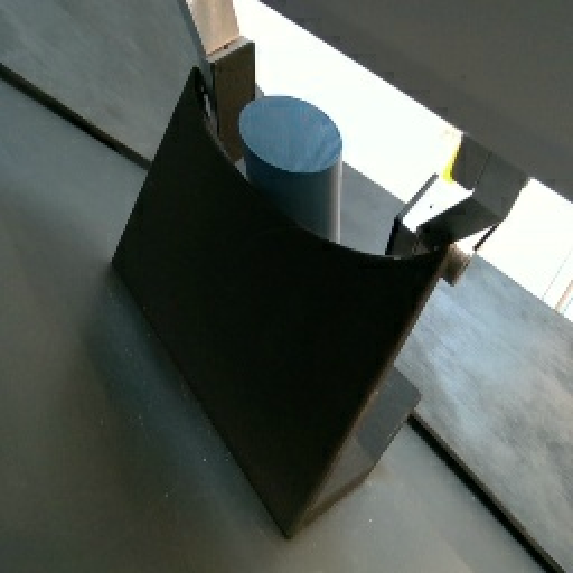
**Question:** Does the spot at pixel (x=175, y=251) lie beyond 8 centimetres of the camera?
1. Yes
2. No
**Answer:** 1

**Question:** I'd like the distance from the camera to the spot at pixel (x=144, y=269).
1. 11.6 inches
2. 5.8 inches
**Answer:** 2

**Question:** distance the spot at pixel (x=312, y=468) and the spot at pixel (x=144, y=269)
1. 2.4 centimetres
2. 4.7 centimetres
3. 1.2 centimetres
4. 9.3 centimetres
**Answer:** 4

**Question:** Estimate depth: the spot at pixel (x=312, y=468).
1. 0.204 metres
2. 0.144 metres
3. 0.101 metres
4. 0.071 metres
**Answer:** 3

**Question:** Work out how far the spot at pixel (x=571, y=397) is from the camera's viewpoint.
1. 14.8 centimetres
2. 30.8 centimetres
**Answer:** 2

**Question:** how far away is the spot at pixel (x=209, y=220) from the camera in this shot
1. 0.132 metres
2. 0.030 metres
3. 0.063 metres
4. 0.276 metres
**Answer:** 1

